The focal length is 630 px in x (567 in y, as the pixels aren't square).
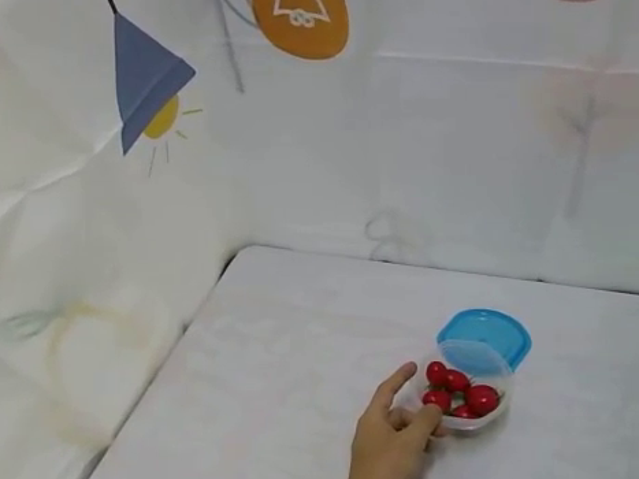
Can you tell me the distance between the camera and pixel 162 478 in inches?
25.00

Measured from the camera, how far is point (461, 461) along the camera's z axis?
23.48 inches

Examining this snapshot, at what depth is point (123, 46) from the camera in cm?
58.6

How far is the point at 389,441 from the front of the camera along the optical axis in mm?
520

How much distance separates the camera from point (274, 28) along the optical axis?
63.8 centimetres

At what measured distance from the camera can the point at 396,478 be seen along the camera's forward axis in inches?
19.28

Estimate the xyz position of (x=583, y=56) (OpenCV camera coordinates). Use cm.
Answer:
(23.5, -18.1, 53.9)

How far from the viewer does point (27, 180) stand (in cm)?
52.4

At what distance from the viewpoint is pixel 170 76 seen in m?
0.65

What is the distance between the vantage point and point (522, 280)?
0.78m

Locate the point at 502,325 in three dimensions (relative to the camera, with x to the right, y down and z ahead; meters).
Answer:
(0.219, 0.114, 0.718)

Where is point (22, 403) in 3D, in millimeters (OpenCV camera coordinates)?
(-246, 156, 569)
